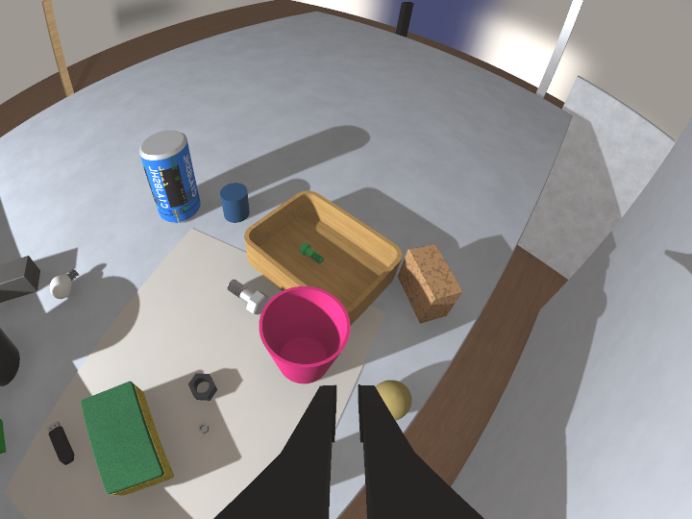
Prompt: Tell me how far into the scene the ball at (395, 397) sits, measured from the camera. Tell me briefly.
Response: The ball at (395, 397) sits 32.3 cm from the camera.

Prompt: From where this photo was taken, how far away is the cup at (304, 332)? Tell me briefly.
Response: The cup at (304, 332) is at a depth of 38.7 cm.

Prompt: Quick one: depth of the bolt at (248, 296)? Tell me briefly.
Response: The bolt at (248, 296) lies at roughly 39.8 cm from the camera.

